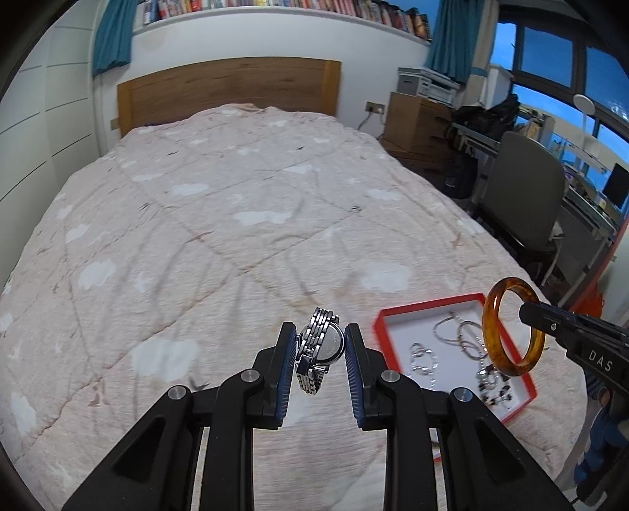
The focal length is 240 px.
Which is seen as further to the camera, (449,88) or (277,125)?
(449,88)

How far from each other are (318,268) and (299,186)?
0.334 metres

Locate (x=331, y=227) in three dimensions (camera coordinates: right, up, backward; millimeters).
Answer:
(25, 85, -501)

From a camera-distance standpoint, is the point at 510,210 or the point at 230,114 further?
the point at 230,114

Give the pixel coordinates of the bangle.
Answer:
[489, 326]

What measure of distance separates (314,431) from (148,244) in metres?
0.436

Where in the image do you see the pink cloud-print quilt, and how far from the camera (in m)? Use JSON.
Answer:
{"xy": [216, 220], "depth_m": 0.475}

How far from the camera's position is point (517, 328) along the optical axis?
319mm

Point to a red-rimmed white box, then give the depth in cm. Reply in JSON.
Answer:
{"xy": [383, 315], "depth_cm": 31.2}

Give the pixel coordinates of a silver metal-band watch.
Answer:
(320,345)

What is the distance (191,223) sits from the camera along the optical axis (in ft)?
1.512

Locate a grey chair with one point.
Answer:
(526, 196)

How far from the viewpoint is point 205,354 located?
26.1cm

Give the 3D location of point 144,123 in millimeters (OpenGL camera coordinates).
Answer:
(-1192, 981, -1101)

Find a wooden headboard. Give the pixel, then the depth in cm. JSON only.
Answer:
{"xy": [228, 85], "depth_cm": 115.1}

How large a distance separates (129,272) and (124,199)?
0.360 m

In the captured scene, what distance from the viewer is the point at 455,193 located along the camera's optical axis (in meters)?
1.487

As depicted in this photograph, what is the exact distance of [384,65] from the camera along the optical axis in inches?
51.21

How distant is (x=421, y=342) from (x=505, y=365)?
198 millimetres

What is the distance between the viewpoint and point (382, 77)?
137.9cm

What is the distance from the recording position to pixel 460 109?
107.3 centimetres

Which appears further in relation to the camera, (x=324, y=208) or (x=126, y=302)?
(x=324, y=208)

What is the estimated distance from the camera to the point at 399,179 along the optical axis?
73.3cm
